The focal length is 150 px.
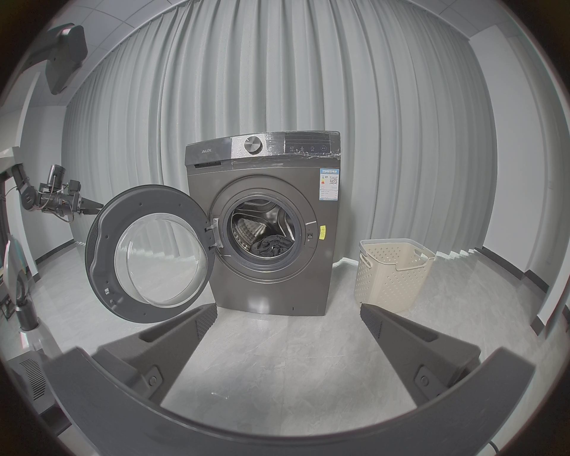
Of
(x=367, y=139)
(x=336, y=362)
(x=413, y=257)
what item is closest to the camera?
(x=336, y=362)

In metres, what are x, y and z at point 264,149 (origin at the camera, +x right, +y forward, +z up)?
(-0.068, 0.481, 0.261)

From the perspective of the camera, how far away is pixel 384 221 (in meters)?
1.082

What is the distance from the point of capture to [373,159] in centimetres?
93.7

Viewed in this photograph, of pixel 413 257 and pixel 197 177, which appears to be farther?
pixel 413 257

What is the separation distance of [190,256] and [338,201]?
1.371m

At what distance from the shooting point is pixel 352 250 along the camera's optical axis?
120.9 cm

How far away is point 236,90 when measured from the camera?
83.7cm

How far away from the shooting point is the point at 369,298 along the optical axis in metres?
0.658

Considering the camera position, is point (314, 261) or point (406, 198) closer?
point (314, 261)

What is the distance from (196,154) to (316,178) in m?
0.457

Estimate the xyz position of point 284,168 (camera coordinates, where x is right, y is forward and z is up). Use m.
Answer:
(-0.002, 0.501, 0.200)

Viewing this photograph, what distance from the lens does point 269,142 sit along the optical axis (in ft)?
1.563

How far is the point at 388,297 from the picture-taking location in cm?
62.9

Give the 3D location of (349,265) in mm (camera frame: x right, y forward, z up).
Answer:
(523, 1176, -306)

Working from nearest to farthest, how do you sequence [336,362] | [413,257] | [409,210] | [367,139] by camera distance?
[336,362] < [413,257] < [367,139] < [409,210]

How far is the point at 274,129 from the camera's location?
3.031 ft

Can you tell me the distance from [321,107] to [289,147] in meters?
0.714

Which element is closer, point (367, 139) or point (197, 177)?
point (197, 177)

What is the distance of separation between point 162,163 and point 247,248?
100.0 cm

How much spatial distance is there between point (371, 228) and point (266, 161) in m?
0.991

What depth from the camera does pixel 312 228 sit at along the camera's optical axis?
571mm

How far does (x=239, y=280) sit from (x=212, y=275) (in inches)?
5.58
